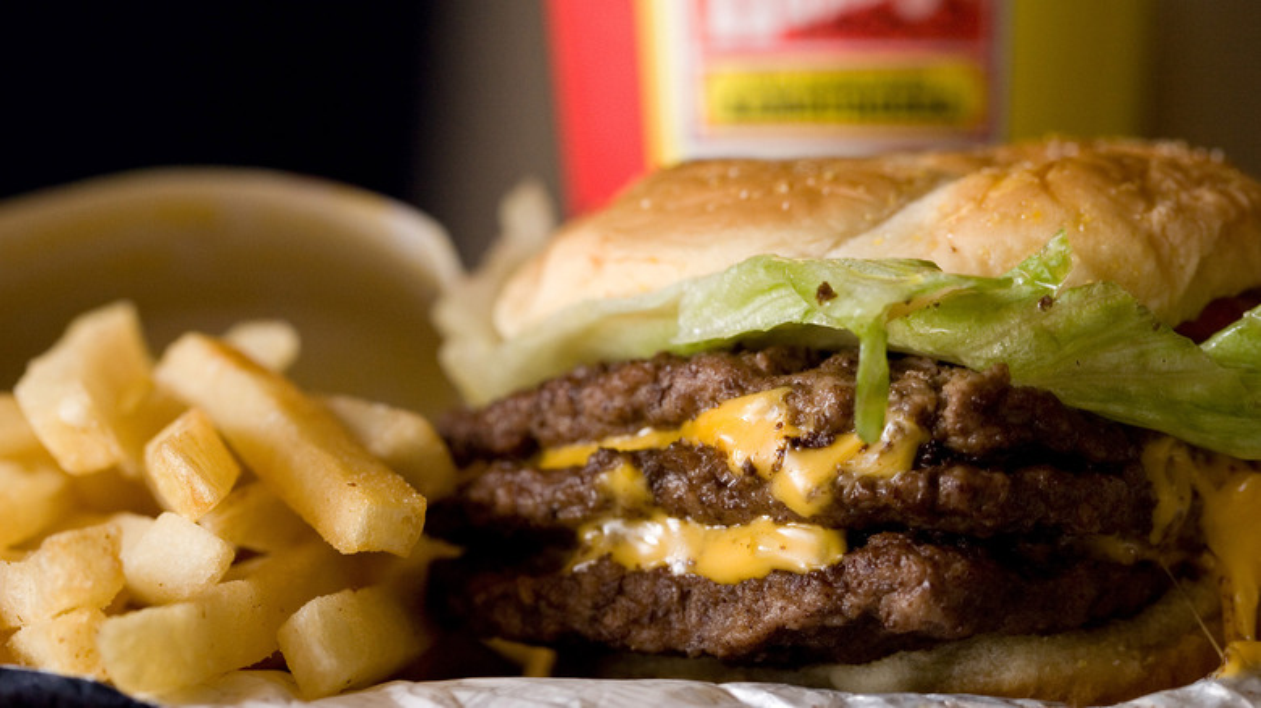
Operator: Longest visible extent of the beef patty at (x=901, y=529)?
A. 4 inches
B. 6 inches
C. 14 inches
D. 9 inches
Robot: A.
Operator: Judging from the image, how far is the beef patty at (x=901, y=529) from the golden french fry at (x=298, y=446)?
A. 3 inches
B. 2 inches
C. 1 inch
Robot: A.
